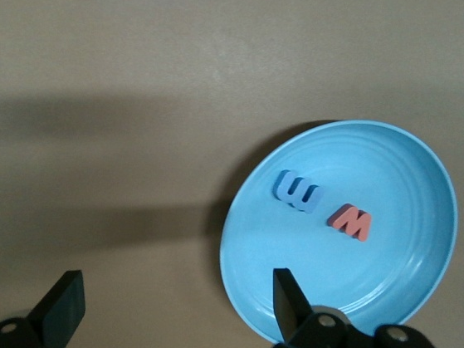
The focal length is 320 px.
**Question:** If the left half of the photo were blacked out, could you still see the red letter located at (349,222)?
**Answer:** Yes

**Question:** Is it true that the part of the blue plate located at (397,287) is anywhere but the right half of the image?
**Answer:** No

